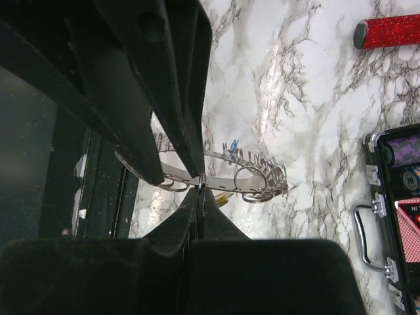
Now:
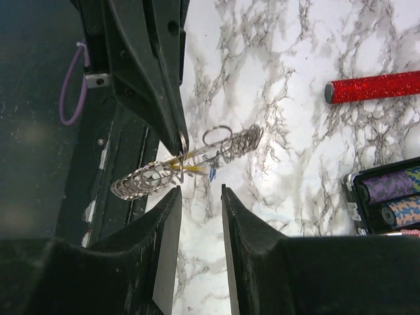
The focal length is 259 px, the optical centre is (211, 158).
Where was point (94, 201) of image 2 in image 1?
[85, 155]
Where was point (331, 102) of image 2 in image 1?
[360, 47]
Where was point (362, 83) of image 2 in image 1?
[401, 23]
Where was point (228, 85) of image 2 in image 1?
[239, 22]
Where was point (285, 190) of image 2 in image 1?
[298, 149]
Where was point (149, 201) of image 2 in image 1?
hidden
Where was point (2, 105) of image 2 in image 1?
out of view
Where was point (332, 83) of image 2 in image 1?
[366, 21]
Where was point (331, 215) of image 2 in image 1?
[345, 178]
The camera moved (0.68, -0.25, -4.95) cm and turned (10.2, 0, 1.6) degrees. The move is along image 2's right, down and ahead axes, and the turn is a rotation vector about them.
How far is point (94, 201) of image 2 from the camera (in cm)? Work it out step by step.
Match in image 1: (85, 155)
Lens distortion: small
With the camera's turn undone = (85, 155) rotated by (-10.2, 0, -1.6) degrees = (84, 205)
Parallax in x = 84 − 94 = -10 px
Pixels from centre = 84 − 211 = -127 px
Depth = (focal length × move right − pixels from centre × move ahead) ÷ parallax = (259 × 0.68 − (-127) × (-4.95)) ÷ (-10) = (176.12 − 628.65) ÷ (-10) = -452.53 ÷ (-10) = 45.3 cm
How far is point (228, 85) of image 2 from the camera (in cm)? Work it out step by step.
Match in image 1: (239, 22)
Lens distortion: small
With the camera's turn undone = (239, 22) rotated by (-10.2, 0, -1.6) degrees = (234, 76)
Parallax in y = 76 − 85 = -9 px, too small to triangulate
Estimated depth ≈ 47.5 cm
